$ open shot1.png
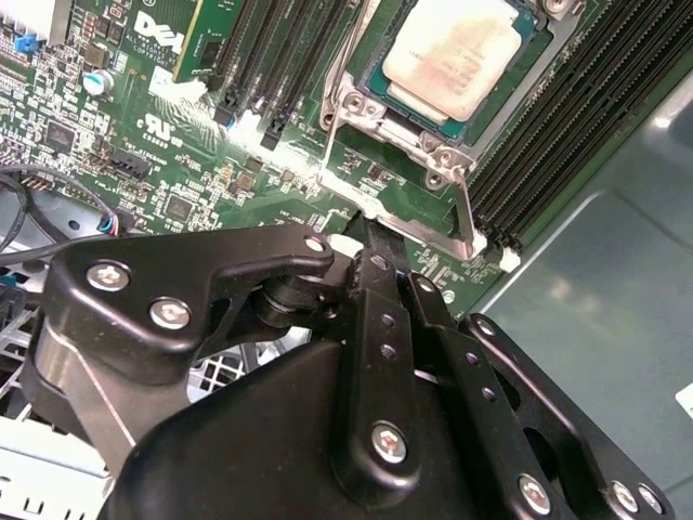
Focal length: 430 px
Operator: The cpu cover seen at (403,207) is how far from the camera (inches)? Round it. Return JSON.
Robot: {"value_in": 8}
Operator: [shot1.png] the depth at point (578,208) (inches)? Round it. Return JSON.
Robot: {"value_in": 8}
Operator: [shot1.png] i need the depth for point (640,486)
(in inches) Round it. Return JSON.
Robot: {"value_in": 3}
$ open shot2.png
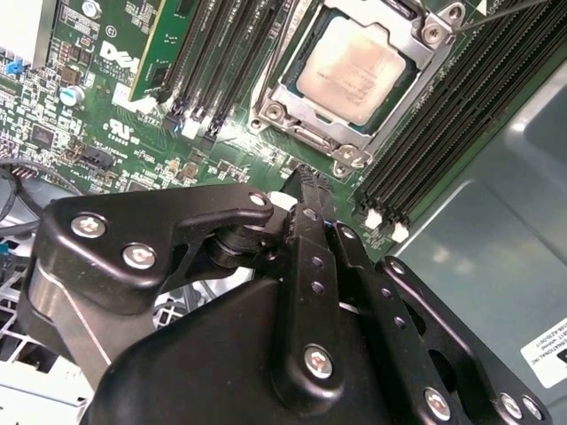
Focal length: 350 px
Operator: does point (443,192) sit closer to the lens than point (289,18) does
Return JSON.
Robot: {"value": false}
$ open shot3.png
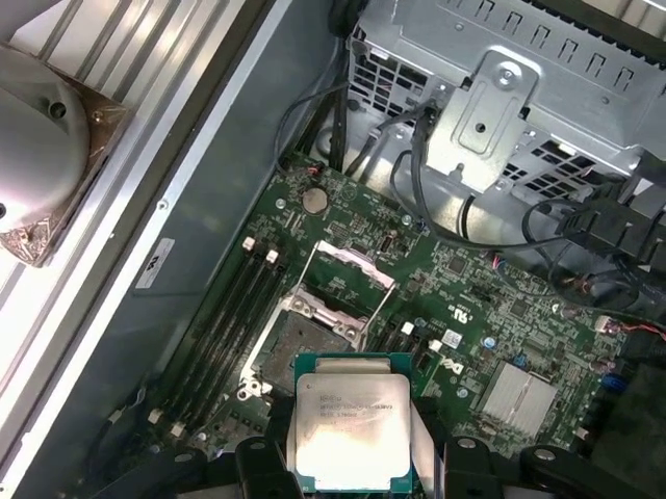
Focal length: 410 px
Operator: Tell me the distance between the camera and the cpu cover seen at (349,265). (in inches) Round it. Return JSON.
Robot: {"value_in": 13}
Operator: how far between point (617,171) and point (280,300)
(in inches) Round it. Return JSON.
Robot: {"value_in": 10}
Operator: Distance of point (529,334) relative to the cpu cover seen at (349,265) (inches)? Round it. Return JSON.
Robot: {"value_in": 6}
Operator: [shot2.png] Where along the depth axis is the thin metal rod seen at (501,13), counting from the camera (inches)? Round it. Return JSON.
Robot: {"value_in": 5}
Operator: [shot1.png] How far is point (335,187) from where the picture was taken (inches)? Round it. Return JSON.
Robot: {"value_in": 8}
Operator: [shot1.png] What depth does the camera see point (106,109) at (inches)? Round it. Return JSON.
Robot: {"value_in": 7}
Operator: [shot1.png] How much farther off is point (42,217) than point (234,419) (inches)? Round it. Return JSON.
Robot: {"value_in": 6}
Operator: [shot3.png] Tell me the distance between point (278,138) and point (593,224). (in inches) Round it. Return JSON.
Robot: {"value_in": 8}
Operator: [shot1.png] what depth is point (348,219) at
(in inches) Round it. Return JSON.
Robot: {"value_in": 8}
